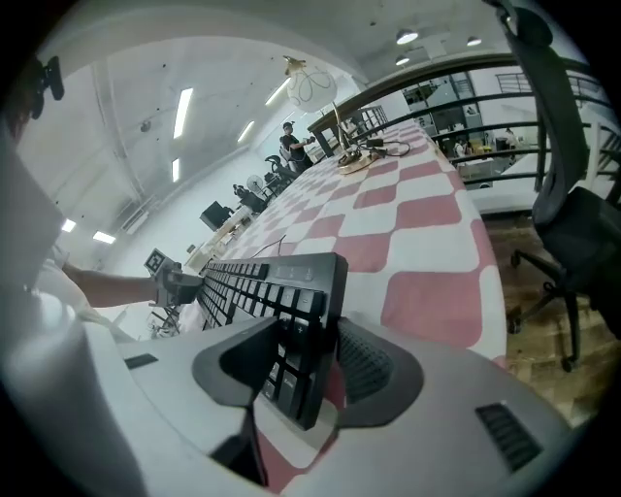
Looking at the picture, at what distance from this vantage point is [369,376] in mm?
65

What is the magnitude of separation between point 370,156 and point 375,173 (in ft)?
0.387

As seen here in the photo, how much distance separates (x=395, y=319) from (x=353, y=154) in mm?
486

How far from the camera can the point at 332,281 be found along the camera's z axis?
102 mm

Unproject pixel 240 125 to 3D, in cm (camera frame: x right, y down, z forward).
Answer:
(-280.4, -488.9, 465.4)

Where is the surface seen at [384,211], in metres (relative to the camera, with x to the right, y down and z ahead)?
(0.121, -0.056, 0.218)

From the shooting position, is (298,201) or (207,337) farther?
(298,201)

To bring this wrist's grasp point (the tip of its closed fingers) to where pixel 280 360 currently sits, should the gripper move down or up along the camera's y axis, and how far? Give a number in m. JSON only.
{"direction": "down", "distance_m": 0.036}

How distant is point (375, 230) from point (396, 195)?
0.295 feet

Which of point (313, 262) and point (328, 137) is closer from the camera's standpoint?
point (313, 262)

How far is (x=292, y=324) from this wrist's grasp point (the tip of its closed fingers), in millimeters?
9

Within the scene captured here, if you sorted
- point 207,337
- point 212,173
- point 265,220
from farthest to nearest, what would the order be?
1. point 212,173
2. point 265,220
3. point 207,337

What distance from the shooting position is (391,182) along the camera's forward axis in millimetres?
262

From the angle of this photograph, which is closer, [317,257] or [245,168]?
[317,257]

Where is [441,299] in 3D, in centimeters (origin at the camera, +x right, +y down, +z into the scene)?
(11.1, 4.5, 9.5)

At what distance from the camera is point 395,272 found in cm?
14.0

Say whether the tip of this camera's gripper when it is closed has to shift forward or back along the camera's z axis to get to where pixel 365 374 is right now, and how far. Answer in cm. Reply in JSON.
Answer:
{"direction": "back", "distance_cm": 4.0}

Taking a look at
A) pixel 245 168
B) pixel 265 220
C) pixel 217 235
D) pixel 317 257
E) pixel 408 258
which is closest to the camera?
pixel 317 257

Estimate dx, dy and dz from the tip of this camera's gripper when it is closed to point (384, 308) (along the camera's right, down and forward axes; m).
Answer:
(0.077, 0.005, 0.016)

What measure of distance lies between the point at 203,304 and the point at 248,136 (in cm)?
752.9

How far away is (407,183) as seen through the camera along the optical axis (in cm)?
23.0

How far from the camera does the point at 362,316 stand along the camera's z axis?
0.423 feet

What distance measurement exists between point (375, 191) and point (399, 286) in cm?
21.4

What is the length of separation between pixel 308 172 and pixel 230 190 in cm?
606.7

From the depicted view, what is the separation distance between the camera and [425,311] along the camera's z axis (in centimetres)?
9.8

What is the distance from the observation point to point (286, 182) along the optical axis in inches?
216.10

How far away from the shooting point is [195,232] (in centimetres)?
477.3
